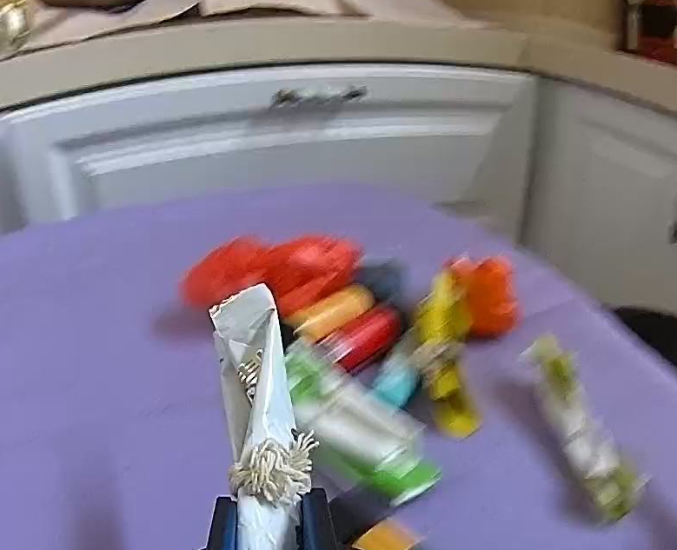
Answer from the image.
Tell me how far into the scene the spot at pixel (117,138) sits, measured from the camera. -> around 60.8 centimetres
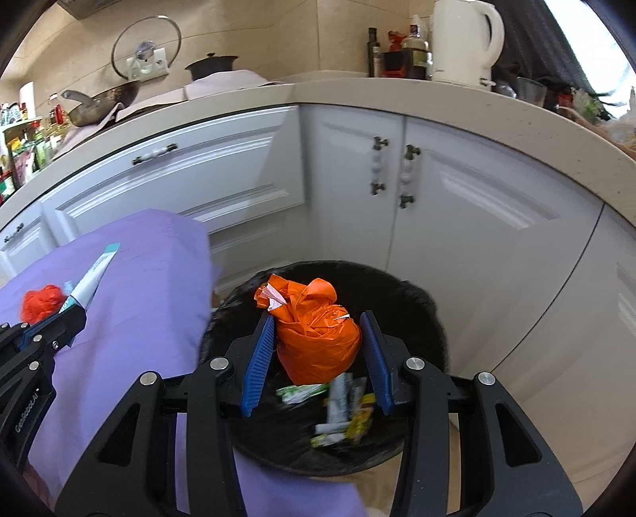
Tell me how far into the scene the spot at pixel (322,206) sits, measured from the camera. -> around 73.5 centimetres
